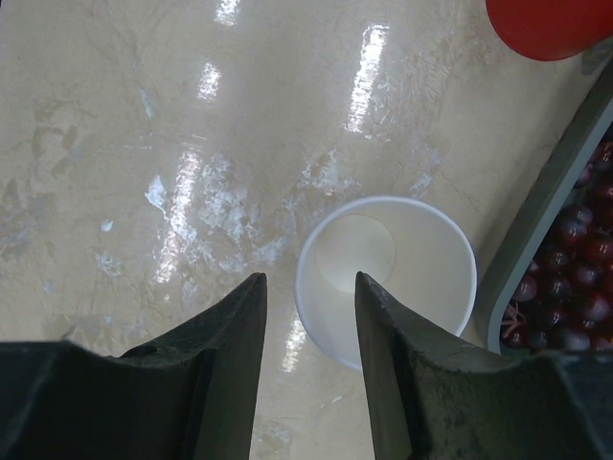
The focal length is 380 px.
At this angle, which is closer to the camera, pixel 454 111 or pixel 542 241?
pixel 542 241

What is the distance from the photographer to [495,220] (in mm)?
311

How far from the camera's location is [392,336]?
3.30 inches

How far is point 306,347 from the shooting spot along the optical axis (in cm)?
31.6

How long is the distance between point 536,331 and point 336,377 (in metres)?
0.159

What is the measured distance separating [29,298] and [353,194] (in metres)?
0.276

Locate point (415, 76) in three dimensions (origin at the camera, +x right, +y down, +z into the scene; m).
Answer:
(0.080, -0.126, 0.296)

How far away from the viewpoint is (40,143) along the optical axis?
0.953 feet

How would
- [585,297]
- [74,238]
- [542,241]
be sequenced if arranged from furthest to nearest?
[74,238]
[542,241]
[585,297]

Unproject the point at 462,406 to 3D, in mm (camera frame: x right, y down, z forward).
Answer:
(20, 23, 50)

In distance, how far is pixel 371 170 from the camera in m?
0.303

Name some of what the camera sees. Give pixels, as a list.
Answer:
- white paper cup (412, 278)

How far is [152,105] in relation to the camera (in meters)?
0.291

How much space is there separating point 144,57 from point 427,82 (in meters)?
0.222

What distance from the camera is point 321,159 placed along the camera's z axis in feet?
0.985

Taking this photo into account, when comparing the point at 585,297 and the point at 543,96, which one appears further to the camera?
the point at 543,96

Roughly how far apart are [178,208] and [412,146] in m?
0.193

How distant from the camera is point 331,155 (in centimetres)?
30.0
